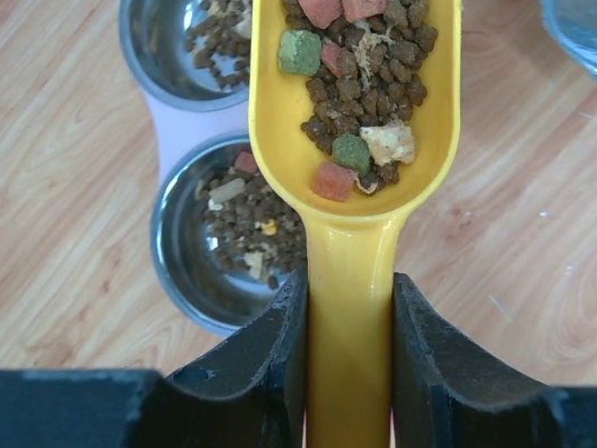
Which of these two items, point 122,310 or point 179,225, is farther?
point 122,310

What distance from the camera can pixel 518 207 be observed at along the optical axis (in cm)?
31.5

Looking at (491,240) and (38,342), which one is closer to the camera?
(491,240)

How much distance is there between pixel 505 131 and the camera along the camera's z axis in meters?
0.319

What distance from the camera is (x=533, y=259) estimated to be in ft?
1.020

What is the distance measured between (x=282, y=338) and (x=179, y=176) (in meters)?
0.259

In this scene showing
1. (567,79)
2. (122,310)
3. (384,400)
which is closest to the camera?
(384,400)

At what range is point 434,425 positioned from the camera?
6.2 cm

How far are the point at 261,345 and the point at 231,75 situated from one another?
312 mm

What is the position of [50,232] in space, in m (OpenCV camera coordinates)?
(-0.205, 0.007, 0.426)

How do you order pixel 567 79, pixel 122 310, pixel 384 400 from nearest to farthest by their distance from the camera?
1. pixel 384 400
2. pixel 567 79
3. pixel 122 310

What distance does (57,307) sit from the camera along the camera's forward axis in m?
0.422

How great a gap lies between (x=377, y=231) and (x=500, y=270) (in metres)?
0.232

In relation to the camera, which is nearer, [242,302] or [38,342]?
[242,302]

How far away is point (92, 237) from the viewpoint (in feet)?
1.358

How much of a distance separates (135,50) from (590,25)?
11.41 inches

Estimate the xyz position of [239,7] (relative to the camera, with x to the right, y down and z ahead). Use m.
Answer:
(-0.041, -0.155, 0.349)

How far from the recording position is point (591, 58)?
0.211 m

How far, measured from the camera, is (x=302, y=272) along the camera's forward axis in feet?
0.459

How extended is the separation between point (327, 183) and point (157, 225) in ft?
0.743

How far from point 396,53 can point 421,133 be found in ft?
0.086

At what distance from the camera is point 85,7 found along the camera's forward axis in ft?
1.389

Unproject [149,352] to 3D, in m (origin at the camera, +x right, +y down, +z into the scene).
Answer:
(-0.116, 0.102, 0.395)
